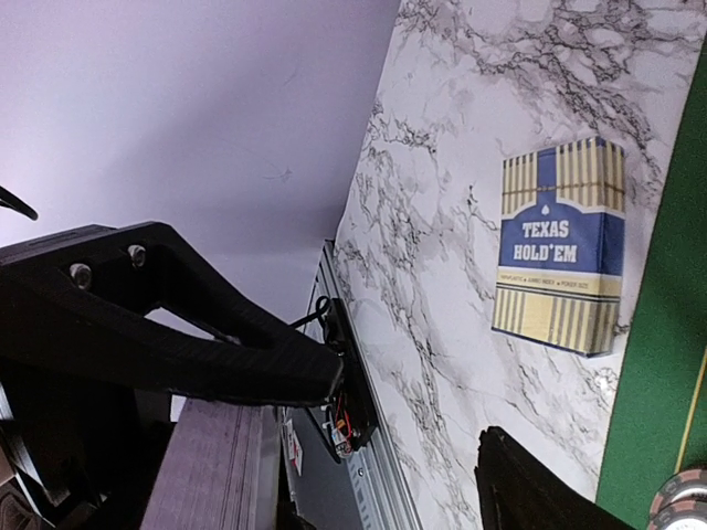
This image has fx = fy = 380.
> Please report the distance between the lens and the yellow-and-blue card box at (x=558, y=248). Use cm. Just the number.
14.7
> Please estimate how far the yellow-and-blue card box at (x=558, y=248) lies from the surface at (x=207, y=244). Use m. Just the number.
0.519
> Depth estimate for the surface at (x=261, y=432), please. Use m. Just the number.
0.063
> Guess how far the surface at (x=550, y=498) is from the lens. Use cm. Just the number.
5.7
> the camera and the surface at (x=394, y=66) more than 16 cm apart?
Yes
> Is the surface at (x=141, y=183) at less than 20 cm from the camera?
No
